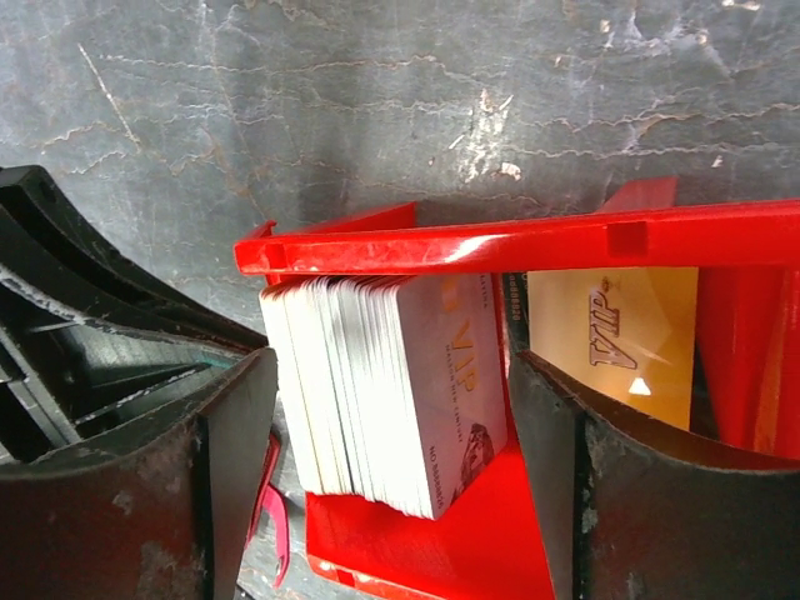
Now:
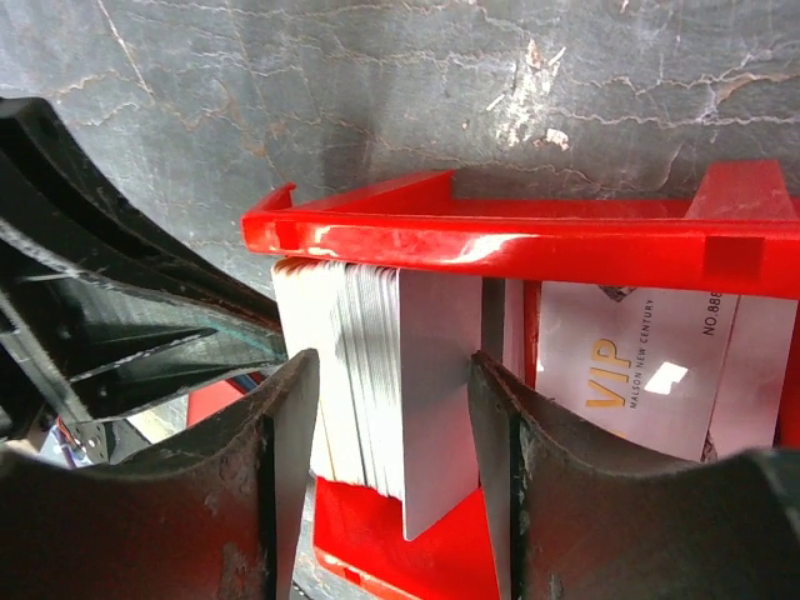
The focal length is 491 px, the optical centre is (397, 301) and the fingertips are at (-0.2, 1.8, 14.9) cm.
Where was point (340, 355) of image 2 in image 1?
[328, 366]
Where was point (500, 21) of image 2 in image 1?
[457, 75]
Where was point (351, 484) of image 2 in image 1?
[340, 494]
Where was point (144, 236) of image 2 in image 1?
[138, 283]
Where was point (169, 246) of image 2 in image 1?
[161, 291]
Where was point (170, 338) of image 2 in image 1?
[167, 375]
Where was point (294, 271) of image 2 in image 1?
[280, 296]
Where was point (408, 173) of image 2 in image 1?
[381, 205]
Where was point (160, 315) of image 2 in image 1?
[157, 355]
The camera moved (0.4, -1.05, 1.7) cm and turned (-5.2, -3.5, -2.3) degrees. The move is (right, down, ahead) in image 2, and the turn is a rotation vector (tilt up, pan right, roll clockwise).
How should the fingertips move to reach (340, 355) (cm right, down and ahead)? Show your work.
In image 1: (328, 366)
Lens distortion: small
Corrected for the turn = (328, 366) rotated by (5.2, 3.5, 2.3) degrees = (357, 319)
Shift in y = 319 - 355 = -36 px
Pixels from centre = 319 - 301 = 18 px
Depth = (focal length * move down - pixels from centre * move ahead) / shift = (491 * (-1.05) - 18 * 1.7) / (-36) = (-515.55 - 30.6) / (-36) = -546.15 / (-36) = 15.2 cm
Right of the camera = (x - centre x) * depth / focal length = (340 - 397) * 15.2 / 491 = -1.8 cm
Down from the camera = (y - centre y) * depth / focal length = (355 - 301) * 15.2 / 491 = 1.7 cm
Offset = (right, down, depth) - fingertips = (-1.8, 1.7, 15.2) - (-0.2, 1.8, 14.9) = (-1.6, -0.1, 0.3) cm
Between the fingers? yes
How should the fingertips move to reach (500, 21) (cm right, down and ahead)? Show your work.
In image 1: (457, 75)
Lens distortion: small
Corrected for the turn = (457, 75) rotated by (5.2, 3.5, 2.3) degrees = (502, 19)
Shift in x = 502 - 500 = 2 px, too small to triangulate
Estimated depth ~ 14.8 cm
Right of the camera = (x - centre x) * depth / focal length = (500 - 397) * 14.8 / 491 = 3.1 cm
Down from the camera = (y - centre y) * depth / focal length = (21 - 301) * 14.8 / 491 = -8.4 cm
Offset = (right, down, depth) - fingertips = (3.1, -8.4, 14.8) - (-0.2, 1.8, 14.9) = (3.3, -10.2, -0.1) cm
Between the fingers? no
